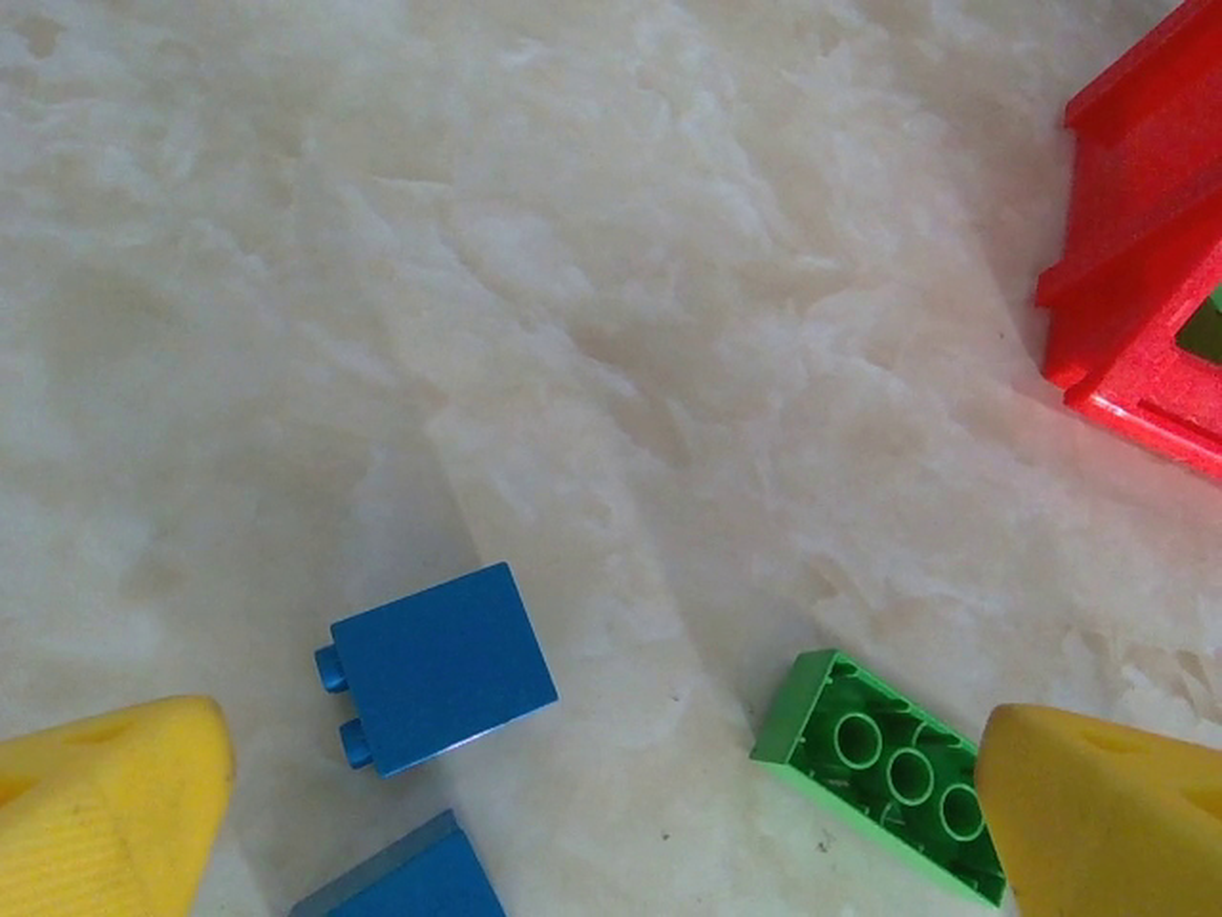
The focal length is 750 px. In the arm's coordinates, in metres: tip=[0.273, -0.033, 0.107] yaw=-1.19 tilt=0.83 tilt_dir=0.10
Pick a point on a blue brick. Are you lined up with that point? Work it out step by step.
Blue brick: at (443, 663)
Spot straight below the gripper: (512, 733)
Offset right in the picture ≈ -0.014 m
Offset up in the picture ≈ 0.013 m
Picture right, in the arm's axes = (cos(yaw), sin(yaw)) = (cos(-1.19), sin(-1.19)) = (0.372, -0.928)
Picture up, in the arm's axes = (-sin(yaw), cos(yaw)) = (0.928, 0.372)
Move = offset right × picture right + offset up × picture up = -0.014 × (0.372, -0.928) + 0.013 × (0.928, 0.372) = (0.007, 0.018) m
Target = tip + move = (0.273, -0.033) + (0.007, 0.018) = (0.280, -0.015) m
Distance to move = √(0.007² + 0.018²) = 0.019 m
Lined up (within 0.02 m)? 0.019 < 0.02, so yes
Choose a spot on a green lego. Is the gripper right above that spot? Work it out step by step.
Green lego: at (842, 736)
Spot straight below the gripper: (512, 733)
Offset right in the picture ≈ 0.087 m
Offset up in the picture ≈ -0.001 m
Picture right, in the arm's axes = (cos(yaw), sin(yaw)) = (cos(-1.19), sin(-1.19)) = (0.372, -0.928)
Picture up, in the arm's axes = (-sin(yaw), cos(yaw)) = (0.928, 0.372)
Move = offset right × picture right + offset up × picture up = 0.087 × (0.372, -0.928) + (-0.001) × (0.928, 0.372) = (0.031, -0.081) m
Target = tip + move = (0.273, -0.033) + (0.031, -0.081) = (0.304, -0.114) m
Distance to move = √(0.031² + (-0.081)²) = 0.087 m
Lined up (within 0.02 m)? 0.087 ≥ 0.02, so no
